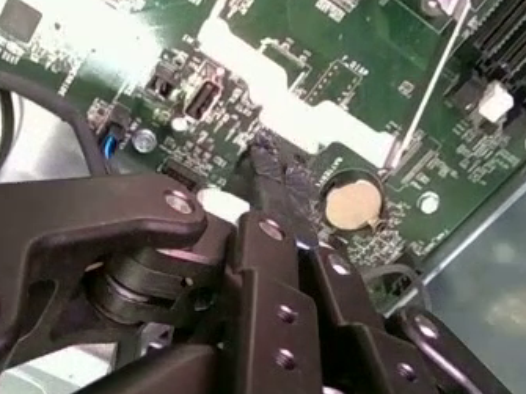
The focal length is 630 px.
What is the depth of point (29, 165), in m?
0.229
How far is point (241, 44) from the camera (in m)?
0.191
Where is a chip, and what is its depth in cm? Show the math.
Pixel: (18, 21)
Edge pixels: (1, 11), (36, 29)
Size in pixels = sqrt((36 - 1)^2 + (29 - 11)^2) = 39 px
True size: about 1.1 cm
Depth = focal length * true size / size in pixels = 630 * 1.1 / 39 = 17.8 cm
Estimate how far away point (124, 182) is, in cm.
11.1
